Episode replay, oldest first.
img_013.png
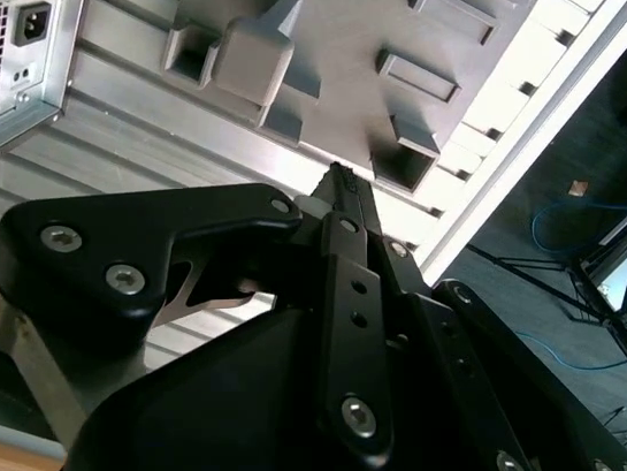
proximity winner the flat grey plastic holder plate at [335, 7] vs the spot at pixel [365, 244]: the spot at pixel [365, 244]
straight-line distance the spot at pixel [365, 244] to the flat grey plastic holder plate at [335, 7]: 9.4 in
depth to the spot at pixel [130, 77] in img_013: 13.2 in
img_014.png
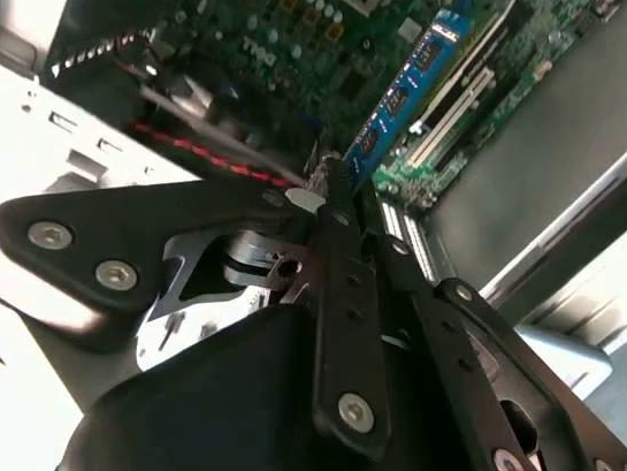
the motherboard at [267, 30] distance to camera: 12.4 in
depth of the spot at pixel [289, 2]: 11.9 in
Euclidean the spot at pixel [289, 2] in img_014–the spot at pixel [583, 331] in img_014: 16.4 in
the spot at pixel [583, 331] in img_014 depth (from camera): 18.2 in
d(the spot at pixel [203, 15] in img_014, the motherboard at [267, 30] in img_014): 1.8 in
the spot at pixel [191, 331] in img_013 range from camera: 18.9 in
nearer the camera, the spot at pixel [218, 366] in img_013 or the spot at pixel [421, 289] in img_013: the spot at pixel [218, 366] in img_013
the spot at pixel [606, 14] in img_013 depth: 11.8 in
